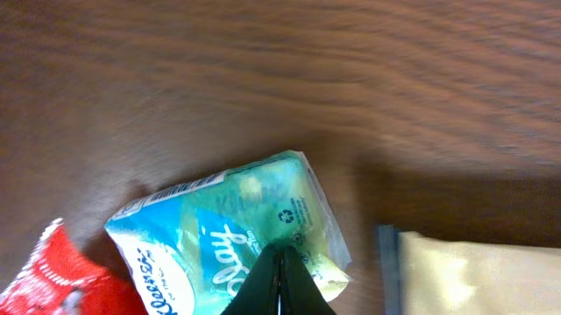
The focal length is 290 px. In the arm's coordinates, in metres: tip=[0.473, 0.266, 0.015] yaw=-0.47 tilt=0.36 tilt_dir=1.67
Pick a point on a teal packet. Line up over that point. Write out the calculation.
Teal packet: at (191, 232)
Spot straight below the gripper: (288, 235)
Offset right in the picture: about -0.027 m
Offset up in the picture: about 0.011 m
Picture right, in the arm's axes = (cos(yaw), sin(yaw)) = (cos(-0.47), sin(-0.47)) = (0.892, -0.453)
Picture up, in the arm's axes = (-sin(yaw), cos(yaw)) = (0.453, 0.892)
Move = offset right * picture right + offset up * picture up = -0.027 * (0.892, -0.453) + 0.011 * (0.453, 0.892) = (-0.019, 0.022) m
New position = tip + move = (0.473, 0.266) + (-0.019, 0.022) = (0.454, 0.288) m
Distance to move = sqrt((-0.019)^2 + 0.022^2) = 0.029 m
Lined up to begin with (within 0.02 m)? 0.029 >= 0.02, so no
